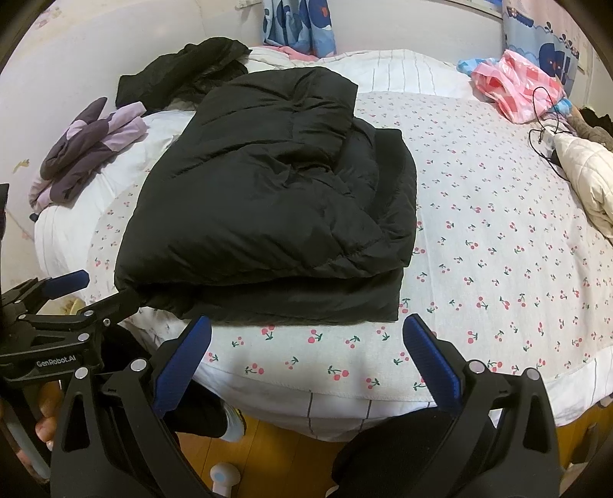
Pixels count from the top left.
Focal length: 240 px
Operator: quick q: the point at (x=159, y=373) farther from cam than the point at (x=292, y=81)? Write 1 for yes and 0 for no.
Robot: 0
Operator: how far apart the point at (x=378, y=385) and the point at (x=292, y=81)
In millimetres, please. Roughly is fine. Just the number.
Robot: 334
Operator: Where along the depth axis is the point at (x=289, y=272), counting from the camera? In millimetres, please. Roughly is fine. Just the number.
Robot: 175
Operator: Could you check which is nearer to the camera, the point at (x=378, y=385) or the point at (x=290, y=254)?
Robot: point at (x=290, y=254)
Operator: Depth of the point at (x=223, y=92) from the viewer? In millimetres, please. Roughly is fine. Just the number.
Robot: 227
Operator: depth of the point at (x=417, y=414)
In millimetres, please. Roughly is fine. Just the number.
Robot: 162
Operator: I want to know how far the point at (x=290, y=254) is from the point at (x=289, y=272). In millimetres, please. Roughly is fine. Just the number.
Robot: 17
